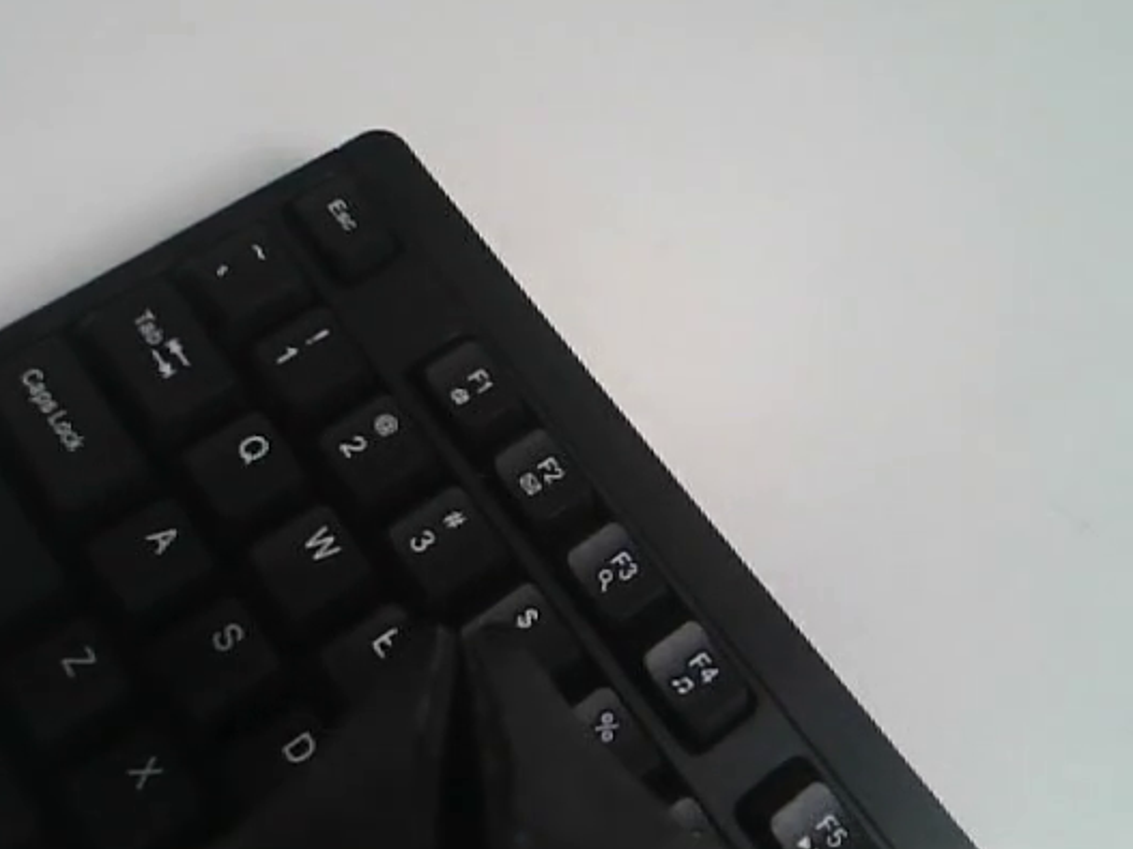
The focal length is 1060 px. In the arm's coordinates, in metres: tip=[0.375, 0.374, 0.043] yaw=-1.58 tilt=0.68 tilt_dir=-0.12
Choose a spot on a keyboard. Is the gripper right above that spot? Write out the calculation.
Keyboard: pixel (89, 583)
Spot straight below the gripper: (413, 772)
Gap right in the image ≈ -0.050 m
Gap up in the image ≈ 0.026 m
Image right, in the arm's axes = (cos(yaw), sin(yaw)) = (cos(-1.58), sin(-1.58)) = (-0.009, -1.000)
Image up, in the arm's axes = (-sin(yaw), cos(yaw)) = (1.000, -0.009)
Move = gap right · image right + gap up · image up = -0.050 · (-0.009, -1.000) + 0.026 · (1.000, -0.009) = (0.026, 0.050) m
Target = tip + move = (0.375, 0.374) + (0.026, 0.050) = (0.401, 0.424) m
Distance to move = √(0.026² + 0.050²) = 0.056 m
Lined up (within 0.02 m)? 0.056 ≥ 0.02, so no
